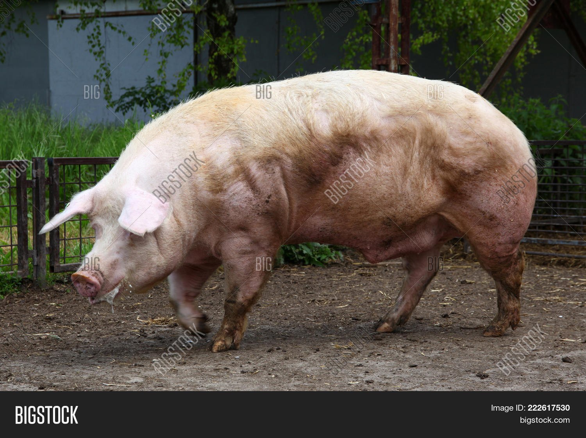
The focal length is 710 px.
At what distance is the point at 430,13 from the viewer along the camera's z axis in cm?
1184

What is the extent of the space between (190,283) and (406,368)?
59.4 inches

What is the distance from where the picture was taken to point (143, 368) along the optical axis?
159 inches

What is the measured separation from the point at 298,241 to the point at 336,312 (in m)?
1.18

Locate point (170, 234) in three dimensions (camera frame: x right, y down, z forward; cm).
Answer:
(-71, 9, 413)

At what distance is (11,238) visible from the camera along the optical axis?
6027 mm

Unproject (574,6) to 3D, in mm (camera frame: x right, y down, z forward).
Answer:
(4548, -3442, 11461)

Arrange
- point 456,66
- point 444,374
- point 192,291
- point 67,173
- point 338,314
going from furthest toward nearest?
point 456,66, point 67,173, point 338,314, point 192,291, point 444,374

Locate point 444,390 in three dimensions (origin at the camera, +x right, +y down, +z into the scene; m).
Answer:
(0.78, 0.88, 3.65)

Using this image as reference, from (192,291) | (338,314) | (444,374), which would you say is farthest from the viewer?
(338,314)

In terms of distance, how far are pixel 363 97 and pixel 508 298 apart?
1.72m

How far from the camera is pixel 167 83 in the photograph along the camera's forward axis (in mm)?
14273

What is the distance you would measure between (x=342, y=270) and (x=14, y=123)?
5.06 m

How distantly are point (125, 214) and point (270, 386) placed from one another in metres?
1.22

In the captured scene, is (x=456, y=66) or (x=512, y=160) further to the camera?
(x=456, y=66)

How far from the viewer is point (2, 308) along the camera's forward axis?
5.64 m

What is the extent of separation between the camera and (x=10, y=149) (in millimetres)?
8266

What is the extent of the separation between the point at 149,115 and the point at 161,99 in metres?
1.63

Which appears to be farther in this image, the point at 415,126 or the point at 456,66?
the point at 456,66

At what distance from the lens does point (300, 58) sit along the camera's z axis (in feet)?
44.0

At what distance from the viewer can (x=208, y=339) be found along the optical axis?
4.81 meters

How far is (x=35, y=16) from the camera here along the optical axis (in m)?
16.2
